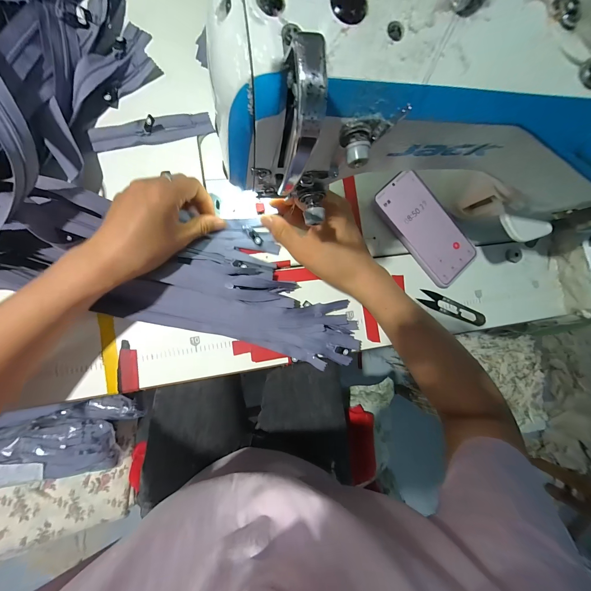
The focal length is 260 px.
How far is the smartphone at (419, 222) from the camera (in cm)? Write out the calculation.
Edge pixels: (388, 182), (461, 272)
Physical span parallel to the image plane ≈ 15.7 cm
Span in pixels = √((461 − 388)² + (272 − 182)²) = 116 px
Distance from the camera = focal length × physical span ÷ span in pixels = 260 × 15.7 ÷ 116 = 35.2 cm
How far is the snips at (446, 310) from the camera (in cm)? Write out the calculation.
Edge pixels: (421, 292), (486, 320)
Physical span parallel to the image plane ≈ 9.7 cm
Span in pixels = √((486 − 421)² + (320 − 292)²) = 71 px
Distance from the camera = focal length × physical span ÷ span in pixels = 260 × 9.7 ÷ 71 = 35.5 cm
